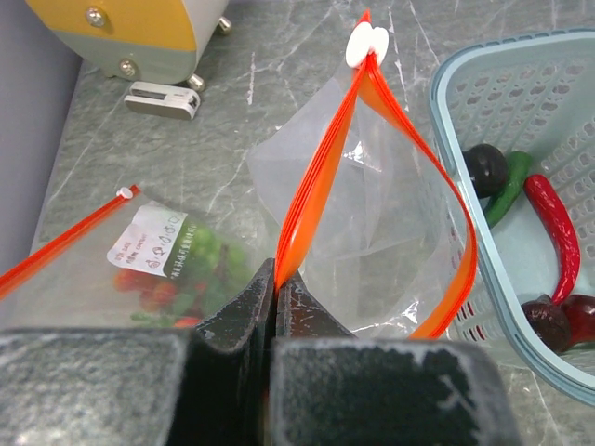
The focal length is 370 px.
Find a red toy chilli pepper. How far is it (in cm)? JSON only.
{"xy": [542, 195], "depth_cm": 41.3}
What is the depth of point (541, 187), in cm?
41.6
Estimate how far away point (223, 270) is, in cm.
36.9
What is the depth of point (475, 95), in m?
0.354
